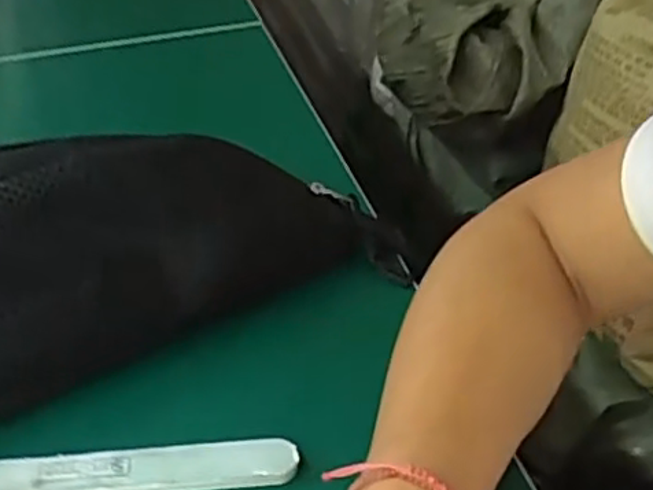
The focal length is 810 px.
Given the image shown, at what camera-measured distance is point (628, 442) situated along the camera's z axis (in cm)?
103.8

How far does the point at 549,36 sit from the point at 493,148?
180 mm

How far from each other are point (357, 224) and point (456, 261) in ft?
0.267

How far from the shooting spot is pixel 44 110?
2.182 ft

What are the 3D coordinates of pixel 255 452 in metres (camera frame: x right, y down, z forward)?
(-0.030, 0.087, 0.330)

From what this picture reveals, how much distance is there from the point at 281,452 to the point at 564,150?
87.4cm

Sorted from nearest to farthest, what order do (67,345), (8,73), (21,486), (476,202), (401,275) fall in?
(21,486) < (67,345) < (401,275) < (8,73) < (476,202)

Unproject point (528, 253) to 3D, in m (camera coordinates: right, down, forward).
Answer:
(0.088, 0.005, 0.359)

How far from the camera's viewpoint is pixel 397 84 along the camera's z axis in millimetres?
1292

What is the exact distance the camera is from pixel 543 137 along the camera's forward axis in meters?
1.208

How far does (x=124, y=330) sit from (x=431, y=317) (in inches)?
5.49

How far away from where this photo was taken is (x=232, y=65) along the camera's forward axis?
0.687 metres

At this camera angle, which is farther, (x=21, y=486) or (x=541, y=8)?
(x=541, y=8)

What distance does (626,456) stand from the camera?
1030 millimetres

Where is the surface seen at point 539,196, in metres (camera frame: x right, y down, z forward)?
(0.097, -0.021, 0.377)

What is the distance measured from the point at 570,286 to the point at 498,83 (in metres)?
0.843

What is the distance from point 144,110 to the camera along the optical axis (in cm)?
71.0

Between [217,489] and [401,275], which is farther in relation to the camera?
[401,275]

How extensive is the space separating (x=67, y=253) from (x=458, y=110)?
94.3 centimetres

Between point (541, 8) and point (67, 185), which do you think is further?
point (541, 8)

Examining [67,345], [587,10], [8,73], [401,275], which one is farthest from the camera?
[587,10]

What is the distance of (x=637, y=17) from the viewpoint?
3.326 feet

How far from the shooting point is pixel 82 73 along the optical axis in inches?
25.56
